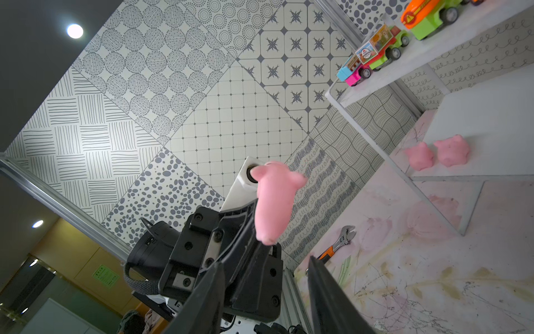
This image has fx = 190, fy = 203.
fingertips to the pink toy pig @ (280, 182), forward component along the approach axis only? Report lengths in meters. About 0.025 m
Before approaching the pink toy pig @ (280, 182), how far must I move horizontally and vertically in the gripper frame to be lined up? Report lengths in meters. Right by 0.008 m and up by 0.033 m
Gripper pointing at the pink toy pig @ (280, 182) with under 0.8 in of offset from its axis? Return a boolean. False
